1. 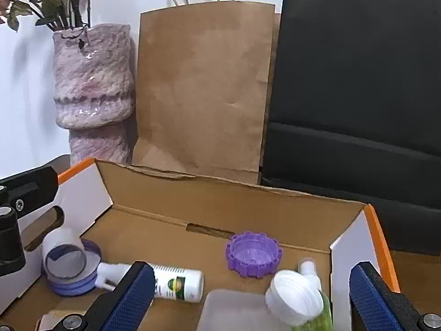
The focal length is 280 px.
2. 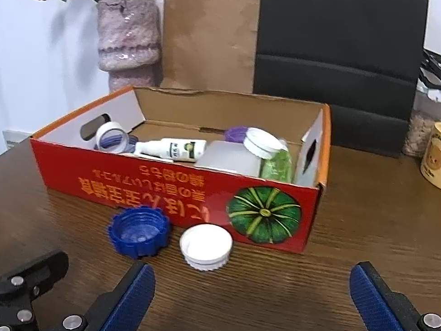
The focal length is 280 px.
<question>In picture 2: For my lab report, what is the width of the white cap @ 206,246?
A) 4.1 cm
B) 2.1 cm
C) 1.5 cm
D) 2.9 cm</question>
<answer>A</answer>
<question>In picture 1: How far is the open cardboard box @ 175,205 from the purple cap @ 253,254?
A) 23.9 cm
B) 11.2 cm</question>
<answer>B</answer>
